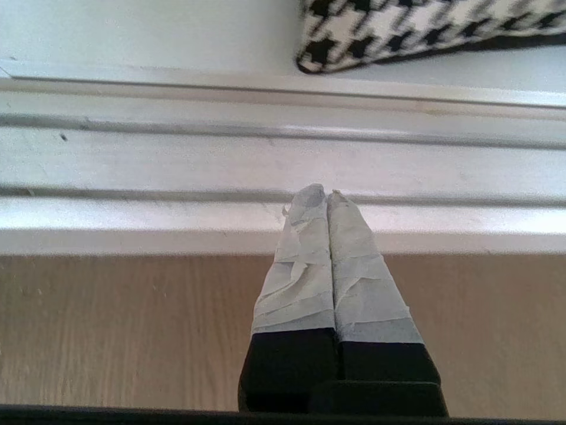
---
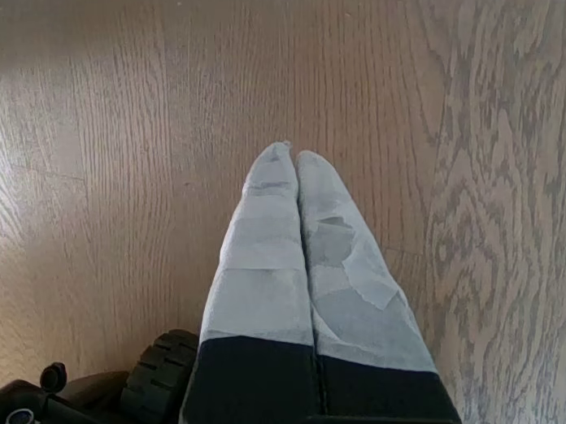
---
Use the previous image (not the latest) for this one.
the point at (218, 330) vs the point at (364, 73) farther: point at (218, 330)
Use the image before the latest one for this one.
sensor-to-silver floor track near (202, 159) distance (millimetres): 227
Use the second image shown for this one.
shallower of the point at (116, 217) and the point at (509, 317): point at (509, 317)
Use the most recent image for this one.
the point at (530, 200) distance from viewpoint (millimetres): 402
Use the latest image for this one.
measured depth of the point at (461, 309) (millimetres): 457
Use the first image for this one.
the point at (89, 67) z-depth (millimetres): 224
